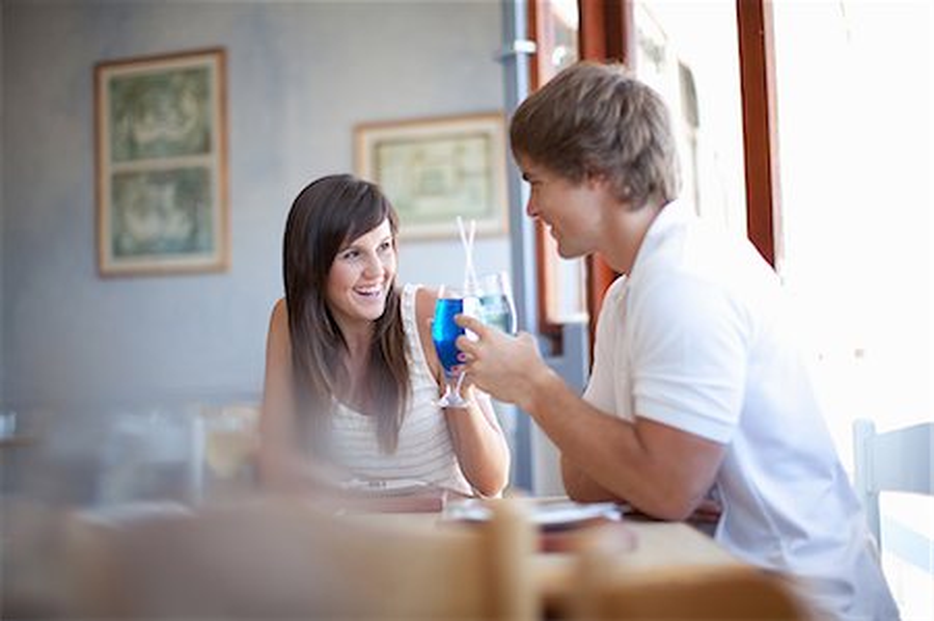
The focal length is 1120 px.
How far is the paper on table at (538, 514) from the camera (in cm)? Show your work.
Opposite edges: (442, 513), (622, 519)
Real size ≈ 20.3 cm
Size in the image = √((622 - 442)² + (519 - 513)²) = 180 px
Depth = focal length × real size / size in the image = 1120 × 20.3 / 180 = 126.3 cm
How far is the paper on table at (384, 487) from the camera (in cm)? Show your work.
Opposite edges: (340, 486), (427, 487)
Real size ≈ 15.3 cm
Size in the image = √((427 - 340)² + (487 - 486)²) = 87 px
Depth = focal length × real size / size in the image = 1120 × 15.3 / 87 = 197.0 cm
